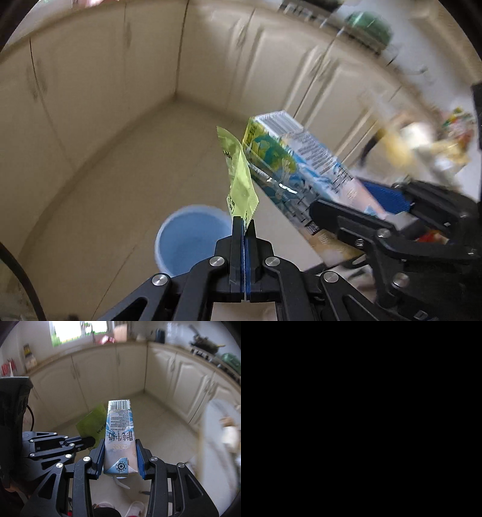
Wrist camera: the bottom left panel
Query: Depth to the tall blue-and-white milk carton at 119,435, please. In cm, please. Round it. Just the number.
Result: 11
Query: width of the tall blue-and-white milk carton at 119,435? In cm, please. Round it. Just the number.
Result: 4
